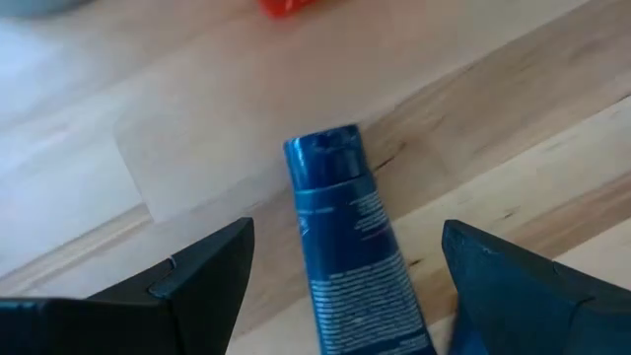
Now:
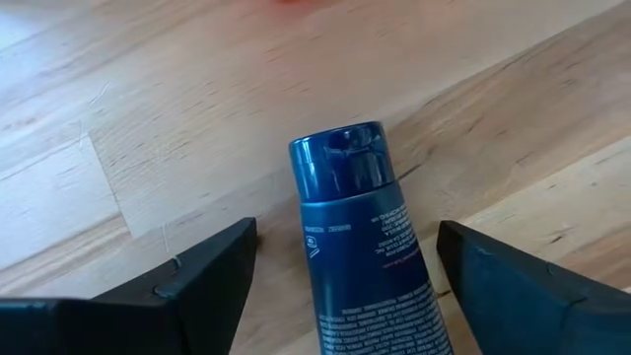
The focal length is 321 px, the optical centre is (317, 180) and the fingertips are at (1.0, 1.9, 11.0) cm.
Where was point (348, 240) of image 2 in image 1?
[332, 219]
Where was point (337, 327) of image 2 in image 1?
[326, 289]
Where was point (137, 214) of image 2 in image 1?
[158, 203]
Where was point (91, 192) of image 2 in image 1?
[118, 186]
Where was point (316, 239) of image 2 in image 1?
[307, 220]
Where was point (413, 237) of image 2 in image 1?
[385, 216]
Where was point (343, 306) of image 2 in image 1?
[330, 272]
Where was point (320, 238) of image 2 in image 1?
[310, 219]
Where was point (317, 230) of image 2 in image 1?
[308, 212]
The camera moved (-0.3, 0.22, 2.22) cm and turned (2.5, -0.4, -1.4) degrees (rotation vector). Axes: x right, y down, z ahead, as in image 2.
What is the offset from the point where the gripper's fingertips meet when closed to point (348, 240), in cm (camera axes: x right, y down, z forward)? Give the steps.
Same point in image 1: (332, 219)
Lens distortion: small
With the camera's turn undone = (332, 219) rotated by (-2.5, 0.4, 1.4) degrees = (333, 234)
Disparity in x = 333 − 348 = -15 px
Pixels from centre = 333 − 317 = 16 px
Depth = (focal length × move right − pixels from centre × move ahead) ÷ disparity = (321 × (-0.3) − 16 × 2.22) ÷ (-15) = (-96.3 − 35.52) ÷ (-15) = -131.82 ÷ (-15) = 8.8 cm
Right of the camera = (x − centre x) × depth ÷ focal length = (348 − 317) × 8.8 ÷ 321 = 0.8 cm
Down from the camera = (y − centre y) × depth ÷ focal length = (240 − 180) × 8.8 ÷ 321 = 1.6 cm
Offset = (right, down, depth) − fingertips = (0.8, 1.6, 8.8) − (1.0, 1.9, 11.0) = (-0.2, -0.3, -2.2) cm
Between the fingers? yes
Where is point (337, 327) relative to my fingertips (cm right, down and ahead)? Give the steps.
Same point in image 1: (326, 289)
Lens distortion: small
With the camera's turn undone = (326, 289) rotated by (-2.5, 0.4, 1.4) degrees = (326, 305)
Disparity in y = 305 − 327 = -22 px
Pixels from centre = 305 − 180 = 125 px
Depth = (focal length × move down − pixels from centre × move ahead) ÷ disparity = (321 × 0.22 − 125 × 2.22) ÷ (-22) = (70.62 − 277.5) ÷ (-22) = -206.88 ÷ (-22) = 9.4 cm
Right of the camera = (x − centre x) × depth ÷ focal length = (337 − 317) × 9.4 ÷ 321 = 0.6 cm
Down from the camera = (y − centre y) × depth ÷ focal length = (327 − 180) × 9.4 ÷ 321 = 4.3 cm
Offset = (right, down, depth) − fingertips = (0.6, 4.3, 9.4) − (1.0, 1.9, 11.0) = (-0.4, 2.4, -1.6) cm
Between the fingers? maybe
